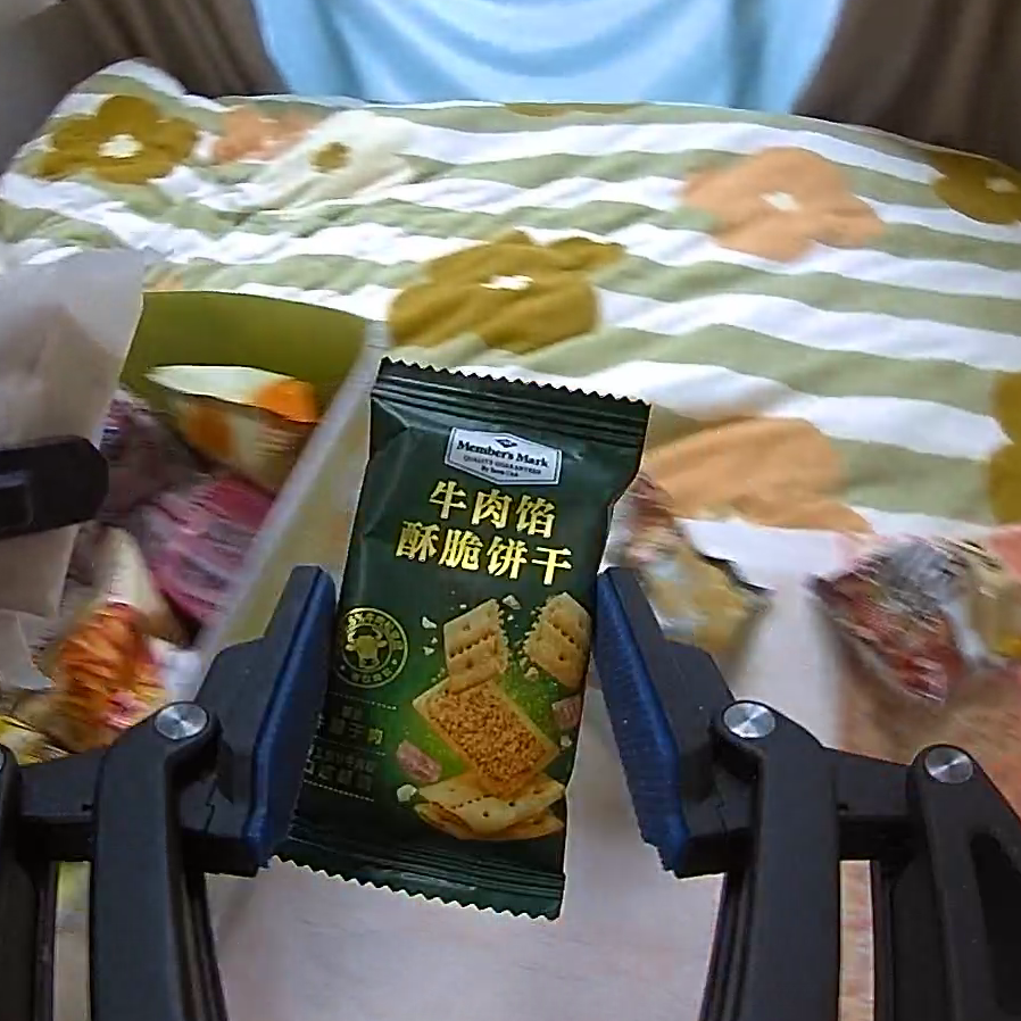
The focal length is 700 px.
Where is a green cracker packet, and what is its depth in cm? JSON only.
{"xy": [440, 766], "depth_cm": 9.9}
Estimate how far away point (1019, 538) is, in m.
0.291
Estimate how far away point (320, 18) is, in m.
1.293
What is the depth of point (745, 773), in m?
0.068
